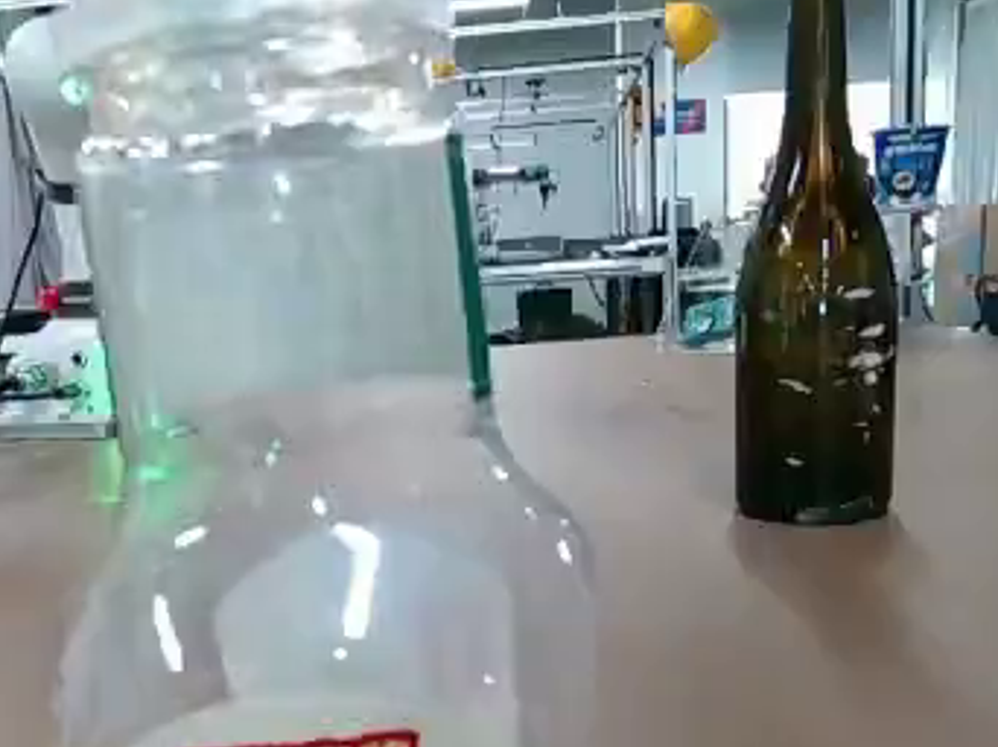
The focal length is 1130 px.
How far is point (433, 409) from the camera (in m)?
0.115
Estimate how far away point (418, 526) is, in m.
0.113
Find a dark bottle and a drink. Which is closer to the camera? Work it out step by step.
Dark bottle: pixel (821, 313), depth ≈ 59.5 cm
Drink: pixel (328, 660), depth ≈ 10.7 cm
Compare the depths: 10.7 < 59.5
Answer: drink
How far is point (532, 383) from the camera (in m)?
1.309
